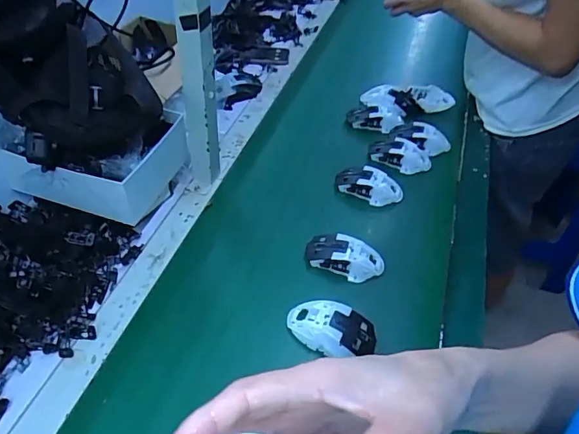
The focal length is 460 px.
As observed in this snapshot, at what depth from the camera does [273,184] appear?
89.7 cm

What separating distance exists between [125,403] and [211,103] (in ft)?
1.452

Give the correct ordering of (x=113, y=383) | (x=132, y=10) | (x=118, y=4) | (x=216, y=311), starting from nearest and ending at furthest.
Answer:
(x=113, y=383)
(x=216, y=311)
(x=118, y=4)
(x=132, y=10)

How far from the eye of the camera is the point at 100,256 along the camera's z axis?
681mm

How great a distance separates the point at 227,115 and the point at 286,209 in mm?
275

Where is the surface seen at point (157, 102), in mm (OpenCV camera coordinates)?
(-194, -169, 669)

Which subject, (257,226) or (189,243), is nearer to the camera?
(189,243)

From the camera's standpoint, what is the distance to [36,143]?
58.2 centimetres

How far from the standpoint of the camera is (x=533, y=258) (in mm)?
1488

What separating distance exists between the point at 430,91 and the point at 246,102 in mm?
384

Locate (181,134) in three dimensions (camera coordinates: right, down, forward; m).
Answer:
(-0.182, -0.139, 0.767)

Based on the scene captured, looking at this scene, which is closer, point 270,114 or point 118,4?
point 118,4

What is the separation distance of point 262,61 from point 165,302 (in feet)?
2.291

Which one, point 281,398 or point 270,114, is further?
point 270,114

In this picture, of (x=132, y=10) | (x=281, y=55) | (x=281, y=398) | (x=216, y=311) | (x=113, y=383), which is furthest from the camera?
(x=281, y=55)

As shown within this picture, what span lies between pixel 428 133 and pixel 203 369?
0.589m

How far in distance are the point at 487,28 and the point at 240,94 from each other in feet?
1.605

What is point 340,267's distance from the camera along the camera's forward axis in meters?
0.688

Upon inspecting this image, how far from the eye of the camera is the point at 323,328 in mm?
598

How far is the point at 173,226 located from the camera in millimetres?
755

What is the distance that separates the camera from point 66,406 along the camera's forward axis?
21.33 inches

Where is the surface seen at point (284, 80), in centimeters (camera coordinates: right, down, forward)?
(-1.3, -31.6, 107.7)

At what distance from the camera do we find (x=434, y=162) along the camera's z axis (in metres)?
0.897
